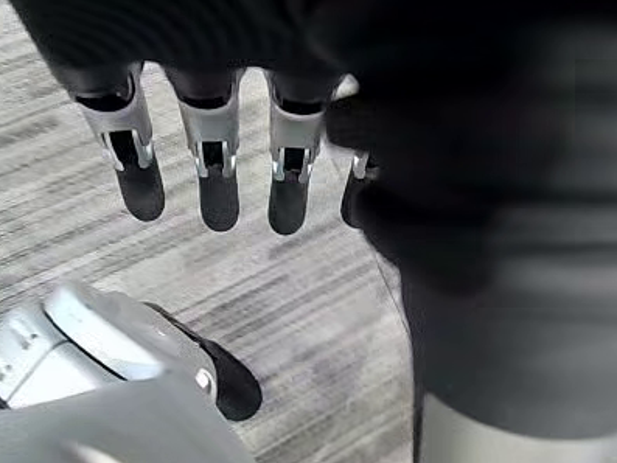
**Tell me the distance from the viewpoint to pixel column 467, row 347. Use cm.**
6.2 cm

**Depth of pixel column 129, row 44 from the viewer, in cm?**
7.6 cm

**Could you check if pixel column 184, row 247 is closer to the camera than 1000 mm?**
yes

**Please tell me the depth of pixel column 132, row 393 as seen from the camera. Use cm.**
17.8 cm

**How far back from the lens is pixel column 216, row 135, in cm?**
20.1 cm

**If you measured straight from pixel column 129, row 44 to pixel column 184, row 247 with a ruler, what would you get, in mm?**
462 mm

